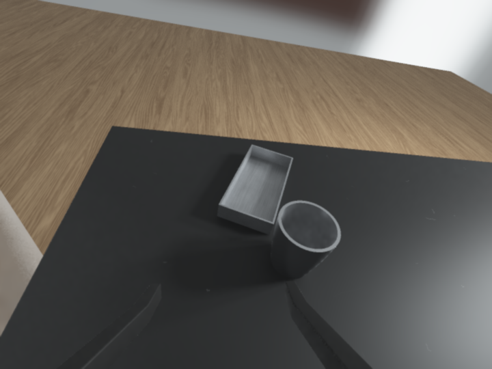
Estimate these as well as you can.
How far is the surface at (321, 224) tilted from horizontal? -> 85 deg
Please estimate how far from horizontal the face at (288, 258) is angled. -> 83 deg
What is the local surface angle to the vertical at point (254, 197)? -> 90 deg
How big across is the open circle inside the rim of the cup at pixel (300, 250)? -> 59 mm
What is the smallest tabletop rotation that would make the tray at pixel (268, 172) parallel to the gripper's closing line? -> 72 deg
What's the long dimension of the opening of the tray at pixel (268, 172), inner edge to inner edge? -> 147 mm
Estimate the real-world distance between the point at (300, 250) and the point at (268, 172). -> 196 mm
